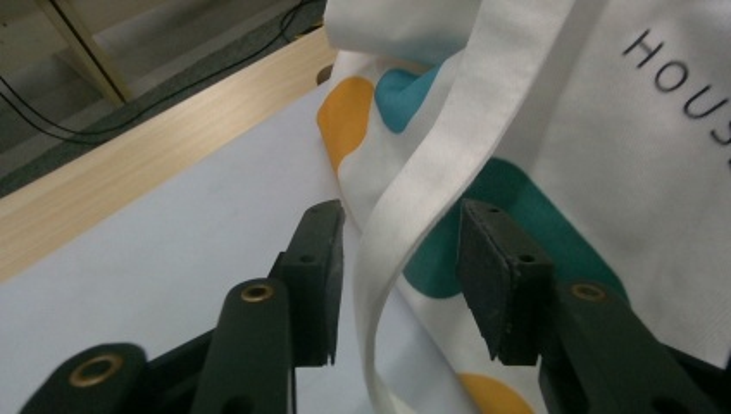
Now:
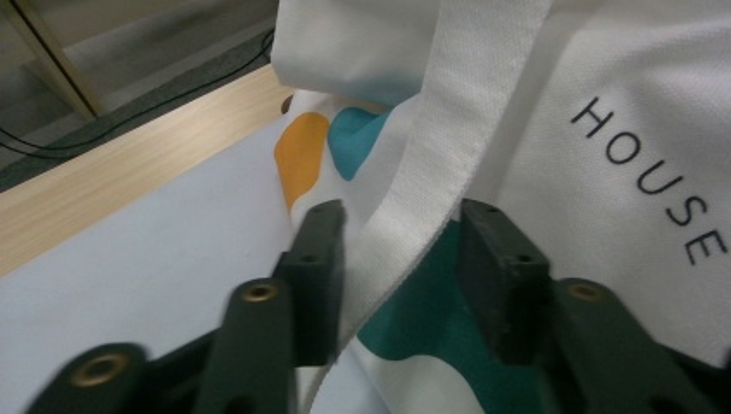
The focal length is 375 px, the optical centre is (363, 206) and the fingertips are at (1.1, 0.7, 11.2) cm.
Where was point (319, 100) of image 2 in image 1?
[362, 65]
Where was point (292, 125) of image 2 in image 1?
[334, 90]
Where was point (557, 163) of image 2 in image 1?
[607, 94]
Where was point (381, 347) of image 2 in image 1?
[429, 286]
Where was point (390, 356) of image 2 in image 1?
[438, 294]
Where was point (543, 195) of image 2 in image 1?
[593, 126]
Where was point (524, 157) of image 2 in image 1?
[575, 91]
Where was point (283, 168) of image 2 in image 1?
[327, 131]
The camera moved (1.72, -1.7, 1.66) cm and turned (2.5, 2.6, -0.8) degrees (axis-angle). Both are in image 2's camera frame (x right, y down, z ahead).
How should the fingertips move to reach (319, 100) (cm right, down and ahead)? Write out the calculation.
Same point in image 1: (362, 65)
Lens distortion: small
Corrected for the turn = (362, 65) rotated by (-2.5, -2.6, 0.8) degrees = (347, 83)
Disparity in x = 347 − 319 = 28 px
Pixels from centre = 347 − 363 = -16 px
Depth = (focal length × move right − pixels from centre × move ahead) ÷ disparity = (375 × 1.72 − (-16) × 1.66) ÷ 28 = (645 − (-26.56)) ÷ 28 = 671.56 ÷ 28 = 24.0 cm
Right of the camera = (x − centre x) × depth ÷ focal length = (319 − 363) × 24.0 ÷ 375 = -2.8 cm
Down from the camera = (y − centre y) × depth ÷ focal length = (100 − 206) × 24.0 ÷ 375 = -6.8 cm
Offset = (right, down, depth) − fingertips = (-2.8, -6.8, 24.0) − (1.1, 0.7, 11.2) = (-3.9, -7.5, 12.8) cm
Between the fingers? no
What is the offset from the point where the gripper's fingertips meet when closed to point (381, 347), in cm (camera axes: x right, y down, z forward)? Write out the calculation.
Same point in image 1: (429, 286)
Lens distortion: small
Corrected for the turn = (429, 286) rotated by (-2.5, -2.6, 0.8) degrees = (411, 303)
Disparity in y = 303 − 347 = -44 px
Pixels from centre = 303 − 206 = 97 px
Depth = (focal length × move down − pixels from centre × move ahead) ÷ disparity = (375 × (-1.7) − 97 × 1.66) ÷ (-44) = (-637.5 − 161.02) ÷ (-44) = -798.52 ÷ (-44) = 18.1 cm
Right of the camera = (x − centre x) × depth ÷ focal length = (381 − 363) × 18.1 ÷ 375 = 0.9 cm
Down from the camera = (y − centre y) × depth ÷ focal length = (347 − 206) × 18.1 ÷ 375 = 6.8 cm
Offset = (right, down, depth) − fingertips = (0.9, 6.8, 18.1) − (1.1, 0.7, 11.2) = (-0.2, 6.1, 6.9) cm
Between the fingers? no
